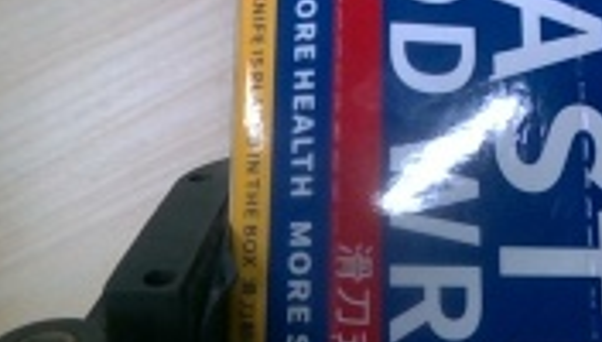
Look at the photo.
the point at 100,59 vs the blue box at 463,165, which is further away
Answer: The point at 100,59
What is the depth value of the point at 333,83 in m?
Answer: 0.090 meters
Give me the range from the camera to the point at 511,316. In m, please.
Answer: 0.084 meters
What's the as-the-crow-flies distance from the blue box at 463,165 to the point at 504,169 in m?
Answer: 0.005 meters
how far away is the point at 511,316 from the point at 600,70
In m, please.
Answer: 0.033 meters
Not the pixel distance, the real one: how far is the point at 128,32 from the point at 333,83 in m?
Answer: 0.189 meters
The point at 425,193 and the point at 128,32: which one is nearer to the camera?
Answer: The point at 425,193
